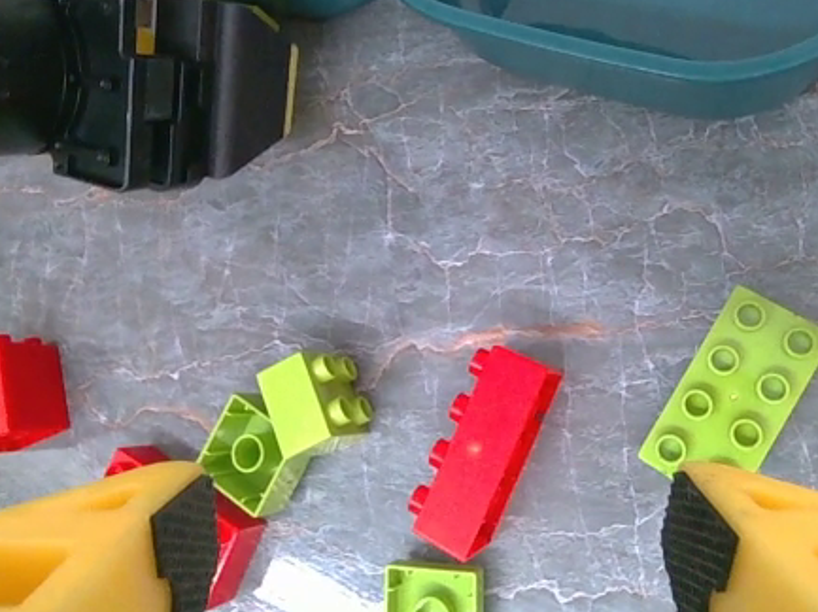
If you cropped inward from the left edge of this photo, which would be cut off first, the long red brick at column 486, row 448 or the small red brick at column 4, row 395?
[1] the small red brick
[2] the long red brick
1
If the long red brick at column 486, row 448 and the flat green brick at column 737, row 380 swapped places, on which side of the flat green brick at column 737, row 380 would the long red brick at column 486, row 448 then be in the image, left or right?
[1] left
[2] right
2
Suppose another picture is butted against this photo's right edge. Is the flat green brick at column 737, row 380 nearer that shared border than the opposite edge?
[1] yes
[2] no
1
Would the small red brick at column 4, row 395 be cut away before the middle if you cropped the photo bit by bit from its right side?
[1] yes
[2] no
2
